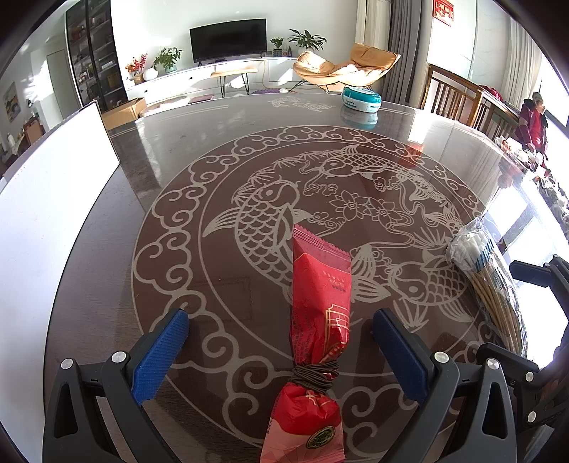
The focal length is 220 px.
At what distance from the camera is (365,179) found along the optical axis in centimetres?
19.4

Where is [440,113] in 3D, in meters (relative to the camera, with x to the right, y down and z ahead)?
(1.655, -1.370, 1.466)

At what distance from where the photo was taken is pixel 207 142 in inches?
9.49

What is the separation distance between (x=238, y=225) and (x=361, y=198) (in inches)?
4.16

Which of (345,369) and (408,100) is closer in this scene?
(345,369)

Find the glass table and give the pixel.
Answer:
(213,150)

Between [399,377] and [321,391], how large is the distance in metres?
0.036

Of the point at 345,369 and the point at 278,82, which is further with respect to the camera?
the point at 278,82

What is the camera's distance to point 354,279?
0.132 meters

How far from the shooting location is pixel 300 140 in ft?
0.779

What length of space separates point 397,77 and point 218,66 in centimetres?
204.7

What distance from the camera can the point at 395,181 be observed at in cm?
19.5

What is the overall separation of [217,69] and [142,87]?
1039 mm

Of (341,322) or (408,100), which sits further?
(408,100)

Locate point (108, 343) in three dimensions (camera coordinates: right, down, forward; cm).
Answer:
(-11.3, 6.4, 10.2)

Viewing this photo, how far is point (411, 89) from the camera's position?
1.607m

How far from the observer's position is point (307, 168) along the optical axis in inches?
7.89

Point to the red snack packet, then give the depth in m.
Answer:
[318, 321], 0.088 m

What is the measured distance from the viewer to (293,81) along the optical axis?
82.53 inches
